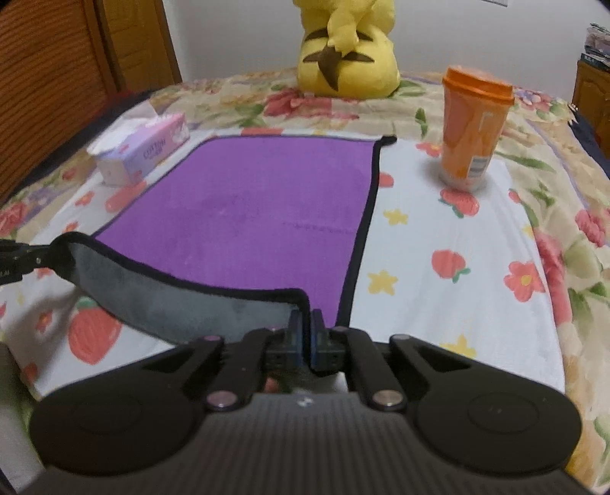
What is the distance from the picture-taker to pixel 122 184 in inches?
14.56

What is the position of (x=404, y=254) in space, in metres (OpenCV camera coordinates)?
(0.083, 0.004, 0.233)

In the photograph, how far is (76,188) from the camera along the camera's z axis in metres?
0.440

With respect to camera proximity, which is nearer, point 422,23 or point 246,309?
point 246,309

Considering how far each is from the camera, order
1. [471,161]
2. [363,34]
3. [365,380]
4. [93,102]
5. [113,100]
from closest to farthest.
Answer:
[365,380] < [471,161] < [363,34] < [93,102] < [113,100]

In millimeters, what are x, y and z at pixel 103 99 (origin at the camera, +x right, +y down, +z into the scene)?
(-706, -523, 678)

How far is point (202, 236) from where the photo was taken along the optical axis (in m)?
0.266

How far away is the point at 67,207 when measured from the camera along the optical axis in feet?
1.181

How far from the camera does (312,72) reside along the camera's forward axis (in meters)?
0.522

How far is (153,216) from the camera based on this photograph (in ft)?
0.974

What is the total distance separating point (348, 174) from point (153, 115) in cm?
36.9

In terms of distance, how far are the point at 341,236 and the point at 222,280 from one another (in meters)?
0.109

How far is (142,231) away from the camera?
0.280m

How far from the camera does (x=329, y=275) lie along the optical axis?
0.222 metres

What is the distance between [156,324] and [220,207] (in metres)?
0.154

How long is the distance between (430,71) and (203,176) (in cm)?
147.1

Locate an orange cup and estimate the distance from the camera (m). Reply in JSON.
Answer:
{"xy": [473, 126], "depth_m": 0.227}
